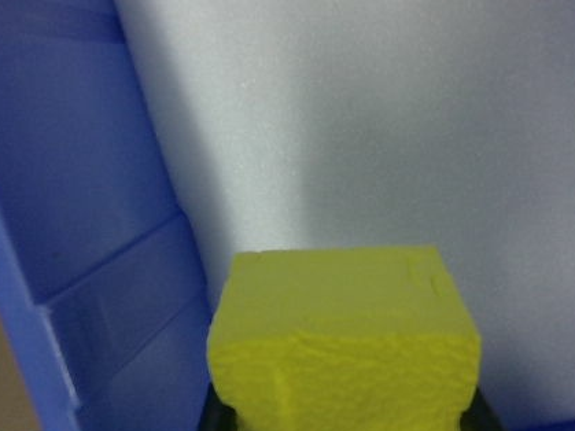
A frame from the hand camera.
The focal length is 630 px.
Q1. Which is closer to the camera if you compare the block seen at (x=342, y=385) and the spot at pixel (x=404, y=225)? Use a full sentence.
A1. Comparing the block seen at (x=342, y=385) with the spot at pixel (x=404, y=225), the nearer to the camera is the block seen at (x=342, y=385).

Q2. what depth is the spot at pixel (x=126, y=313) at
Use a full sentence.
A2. The range from the camera to the spot at pixel (x=126, y=313) is 20.1 cm.

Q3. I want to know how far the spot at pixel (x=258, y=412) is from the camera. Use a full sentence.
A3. The distance between the lens and the spot at pixel (x=258, y=412) is 14.9 cm.

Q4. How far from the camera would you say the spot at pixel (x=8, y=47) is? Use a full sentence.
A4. In this image, the depth of the spot at pixel (x=8, y=47) is roughly 17.5 cm.

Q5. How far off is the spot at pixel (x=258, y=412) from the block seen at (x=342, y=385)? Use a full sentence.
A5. The segment joining the block seen at (x=342, y=385) and the spot at pixel (x=258, y=412) has a length of 2.0 cm.

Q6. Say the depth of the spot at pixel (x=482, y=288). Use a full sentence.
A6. The spot at pixel (x=482, y=288) lies at roughly 24.8 cm from the camera.

